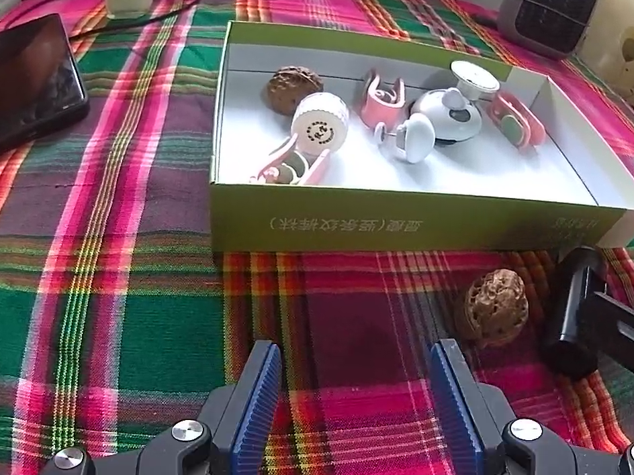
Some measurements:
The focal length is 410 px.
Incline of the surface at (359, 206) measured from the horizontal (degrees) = 88
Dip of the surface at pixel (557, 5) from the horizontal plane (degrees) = 84
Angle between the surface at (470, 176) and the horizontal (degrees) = 1
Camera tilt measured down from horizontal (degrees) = 49
